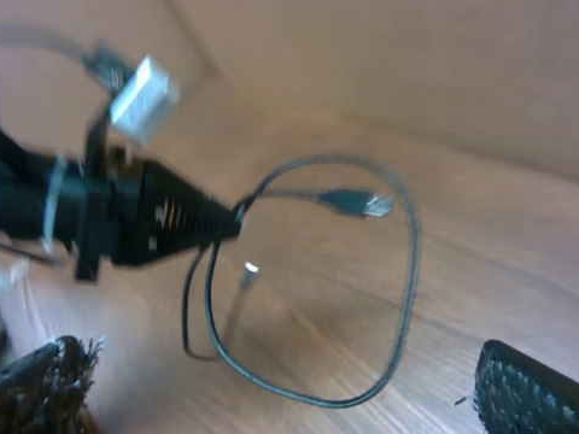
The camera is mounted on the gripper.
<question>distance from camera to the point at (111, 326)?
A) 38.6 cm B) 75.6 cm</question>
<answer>B)</answer>
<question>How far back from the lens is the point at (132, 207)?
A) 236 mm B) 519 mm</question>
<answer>A)</answer>
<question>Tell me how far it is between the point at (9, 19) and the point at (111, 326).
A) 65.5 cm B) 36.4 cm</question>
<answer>A)</answer>
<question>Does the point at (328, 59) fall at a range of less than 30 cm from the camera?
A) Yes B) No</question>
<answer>B)</answer>
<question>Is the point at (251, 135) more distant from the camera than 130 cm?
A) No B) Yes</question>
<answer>A)</answer>
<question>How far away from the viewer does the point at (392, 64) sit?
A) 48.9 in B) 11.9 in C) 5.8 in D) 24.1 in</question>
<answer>D)</answer>
